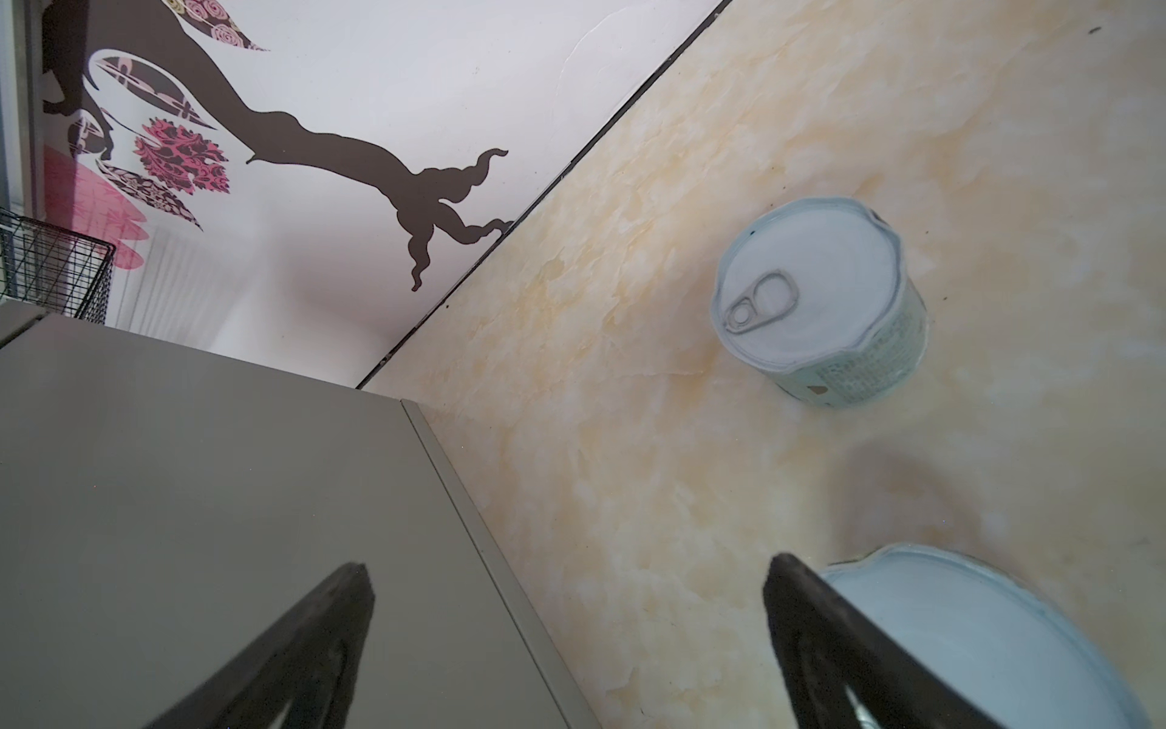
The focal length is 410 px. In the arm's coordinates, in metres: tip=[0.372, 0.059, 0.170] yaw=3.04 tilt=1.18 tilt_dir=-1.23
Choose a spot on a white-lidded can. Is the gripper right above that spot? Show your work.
White-lidded can: at (820, 312)
Going straight down, the gripper lands at: (803, 587)
Gap right in the image ≈ 0.052 m
Gap up in the image ≈ 0.088 m
Image right, in the arm's axes = (cos(yaw), sin(yaw)) = (cos(3.04), sin(3.04)) = (-0.995, 0.101)
Image up, in the arm's axes = (-sin(yaw), cos(yaw)) = (-0.101, -0.995)
Move = gap right × image right + gap up × image up = 0.052 × (-0.995, 0.101) + 0.088 × (-0.101, -0.995) = (-0.061, -0.082) m
Target = tip + move = (0.372, 0.059) + (-0.061, -0.082) = (0.311, -0.023) m
Distance to move = √((-0.061)² + (-0.082)²) = 0.102 m
Lined up (within 0.02 m)? 0.102 ≥ 0.02, so no
